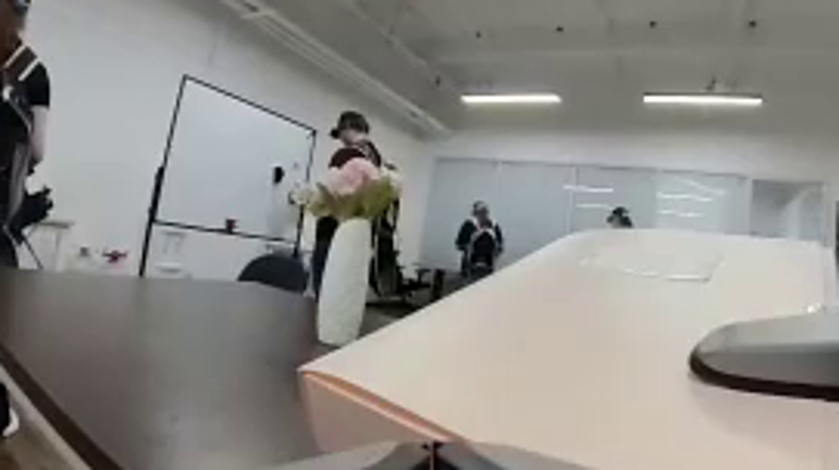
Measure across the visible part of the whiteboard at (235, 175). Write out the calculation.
Actual size ≈ 89.6 cm
Edges: (224, 234), (249, 103)
Size in pixels = sqrt((249 - 224)^2 + (234 - 103)^2) = 133 px
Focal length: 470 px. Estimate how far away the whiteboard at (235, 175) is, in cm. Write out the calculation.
Depth = focal length * actual size / size in pixels = 470 * 89.6 / 133 = 316.6 cm
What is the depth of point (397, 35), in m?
5.776
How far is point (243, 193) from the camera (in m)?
3.055
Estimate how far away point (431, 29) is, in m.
5.872
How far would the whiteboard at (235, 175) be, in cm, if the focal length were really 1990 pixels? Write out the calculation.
Depth = focal length * actual size / size in pixels = 1990 * 89.6 / 133 = 1340.6 cm
